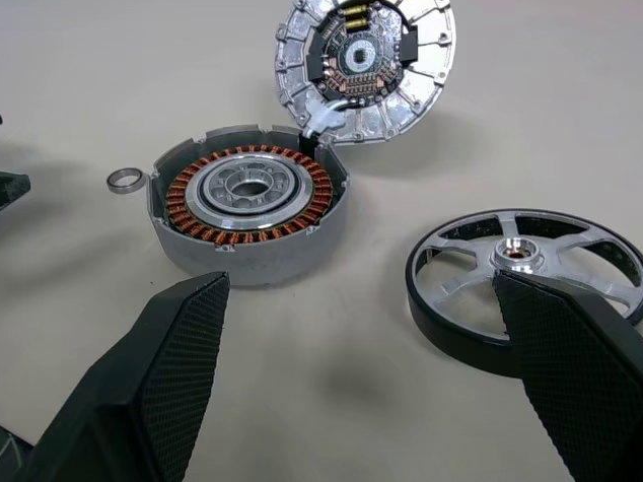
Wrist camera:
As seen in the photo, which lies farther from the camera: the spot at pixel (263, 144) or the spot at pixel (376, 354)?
spot at pixel (263, 144)
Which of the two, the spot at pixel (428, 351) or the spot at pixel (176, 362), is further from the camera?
spot at pixel (428, 351)
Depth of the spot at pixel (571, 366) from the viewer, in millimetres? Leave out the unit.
73
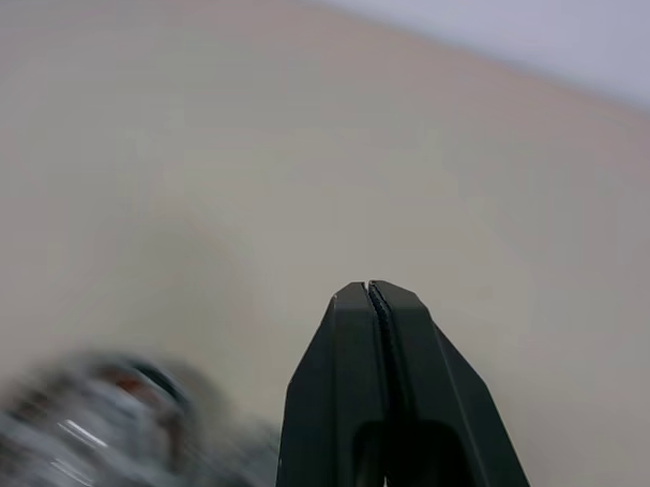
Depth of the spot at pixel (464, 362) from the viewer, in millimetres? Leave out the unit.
69
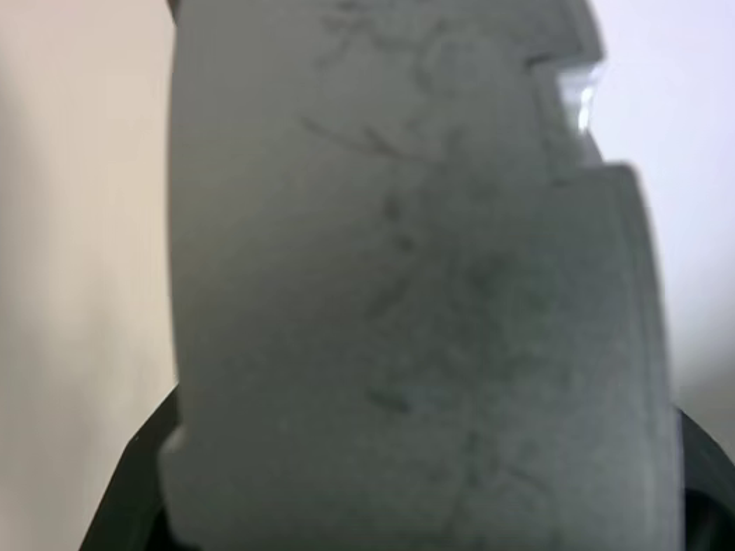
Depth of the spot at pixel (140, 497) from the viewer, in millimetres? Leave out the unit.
64
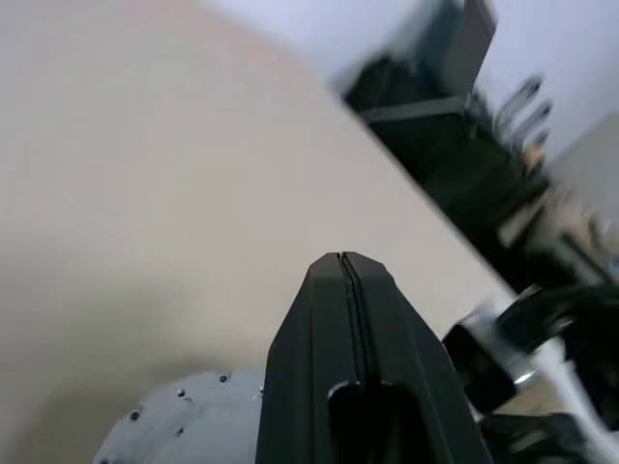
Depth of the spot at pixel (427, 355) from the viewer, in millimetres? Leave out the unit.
64
